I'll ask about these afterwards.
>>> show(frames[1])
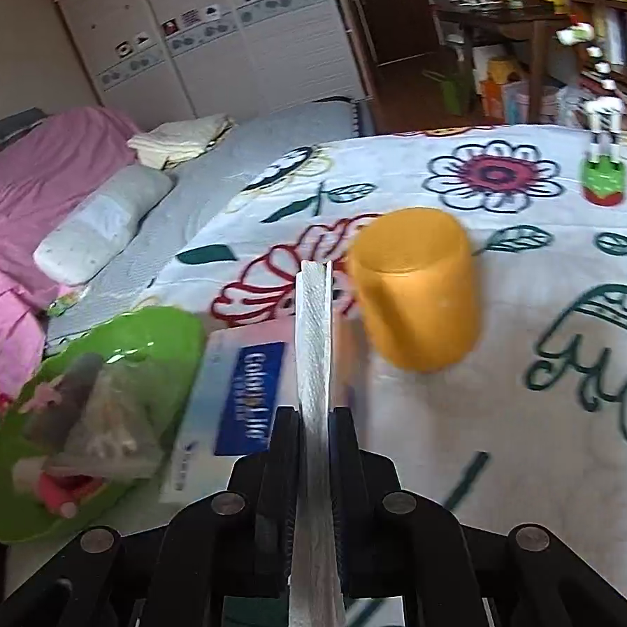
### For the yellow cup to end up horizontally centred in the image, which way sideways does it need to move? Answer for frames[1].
Left

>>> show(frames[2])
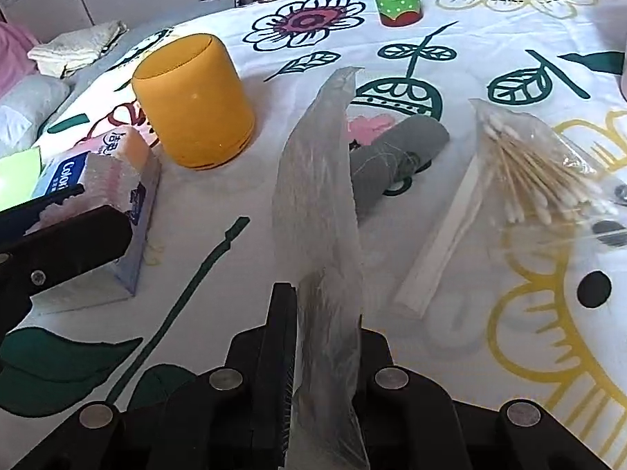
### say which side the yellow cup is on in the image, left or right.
Left

